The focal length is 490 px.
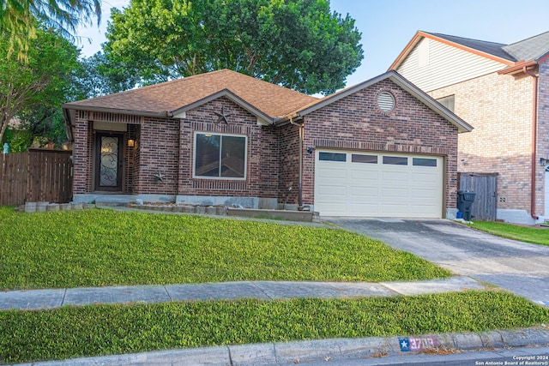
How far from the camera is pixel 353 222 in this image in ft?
46.3

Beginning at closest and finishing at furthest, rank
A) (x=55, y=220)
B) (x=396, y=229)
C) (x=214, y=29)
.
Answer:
(x=55, y=220) < (x=396, y=229) < (x=214, y=29)

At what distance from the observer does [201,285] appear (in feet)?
23.7

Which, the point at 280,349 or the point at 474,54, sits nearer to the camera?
the point at 280,349

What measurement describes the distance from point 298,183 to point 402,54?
13811 millimetres

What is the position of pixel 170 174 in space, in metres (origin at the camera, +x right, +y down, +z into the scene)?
(-3.29, -0.27, 15.38)

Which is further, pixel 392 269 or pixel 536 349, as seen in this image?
pixel 392 269

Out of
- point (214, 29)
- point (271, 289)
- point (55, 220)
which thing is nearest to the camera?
point (271, 289)

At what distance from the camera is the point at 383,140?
51.4 feet

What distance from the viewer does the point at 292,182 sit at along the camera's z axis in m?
15.4

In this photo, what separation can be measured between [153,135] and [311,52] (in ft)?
46.9

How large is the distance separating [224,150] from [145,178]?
261cm

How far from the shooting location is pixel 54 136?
106 feet

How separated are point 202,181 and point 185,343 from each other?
10.6 metres

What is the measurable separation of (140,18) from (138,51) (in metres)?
2.07

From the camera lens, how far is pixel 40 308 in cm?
568

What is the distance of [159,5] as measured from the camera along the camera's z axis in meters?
25.9

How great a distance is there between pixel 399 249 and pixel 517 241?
180 inches

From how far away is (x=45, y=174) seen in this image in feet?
54.0

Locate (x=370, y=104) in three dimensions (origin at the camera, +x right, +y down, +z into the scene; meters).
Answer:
(3.07, -2.53, 15.63)

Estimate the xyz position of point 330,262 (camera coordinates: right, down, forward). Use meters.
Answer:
(1.05, 1.48, 9.06)

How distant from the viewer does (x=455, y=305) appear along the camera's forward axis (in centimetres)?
656

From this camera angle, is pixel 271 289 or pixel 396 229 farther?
pixel 396 229
